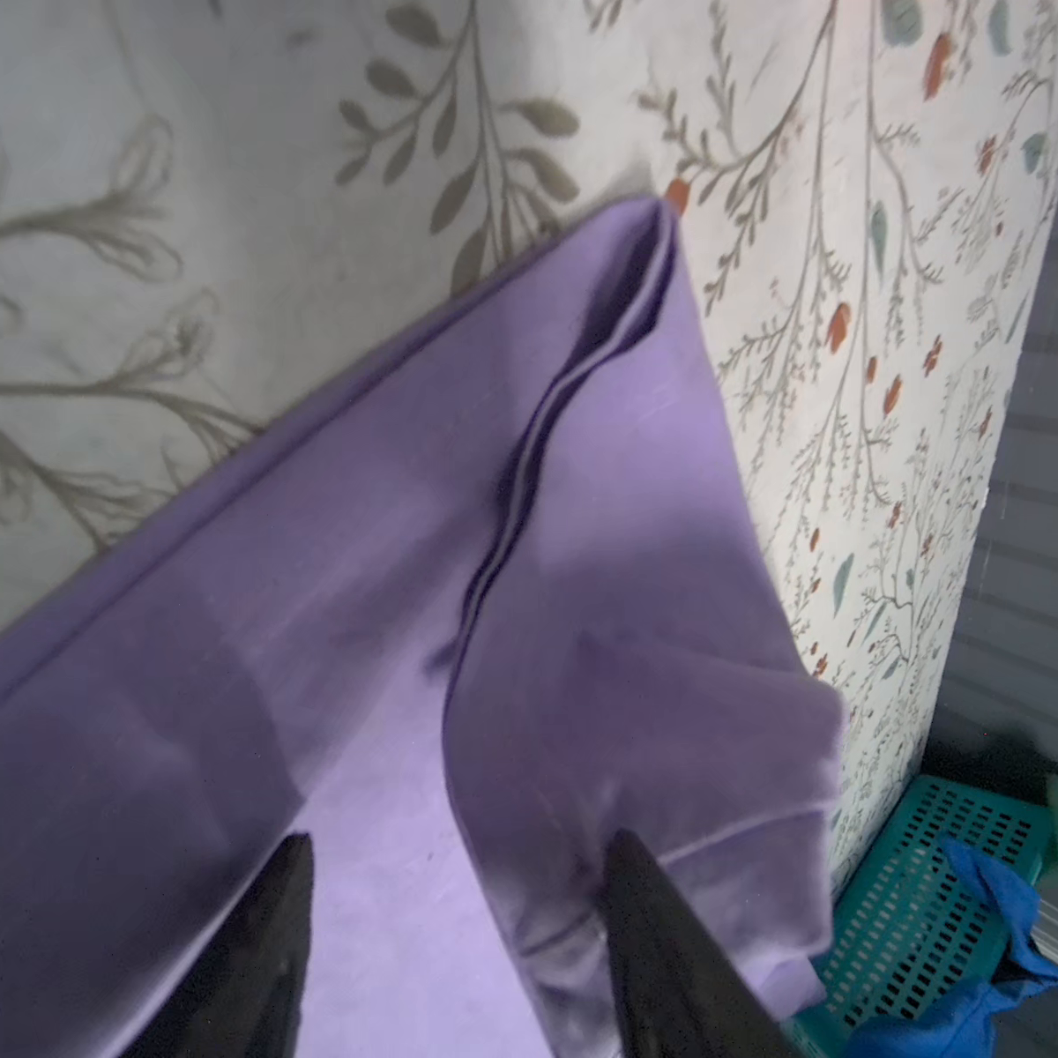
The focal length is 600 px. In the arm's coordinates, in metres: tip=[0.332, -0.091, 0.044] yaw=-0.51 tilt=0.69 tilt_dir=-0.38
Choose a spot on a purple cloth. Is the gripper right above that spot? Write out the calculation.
Purple cloth: at (440, 629)
Where the gripper would land: (355, 767)
Offset right in the image ≈ 0.019 m
Offset up in the image ≈ 0.022 m
Image right, in the arm's axes = (cos(yaw), sin(yaw)) = (cos(-0.51), sin(-0.51)) = (0.873, -0.488)
Image up, in the arm's axes = (-sin(yaw), cos(yaw)) = (0.488, 0.873)
Move = offset right × image right + offset up × image up = 0.019 × (0.873, -0.488) + 0.022 × (0.488, 0.873) = (0.027, 0.010) m
Goal = tip + move = (0.332, -0.091) + (0.027, 0.010) = (0.359, -0.081) m
Length of the move = √(0.027² + 0.010²) = 0.029 m
Lined up (within 0.02 m)? 0.029 ≥ 0.02, so no
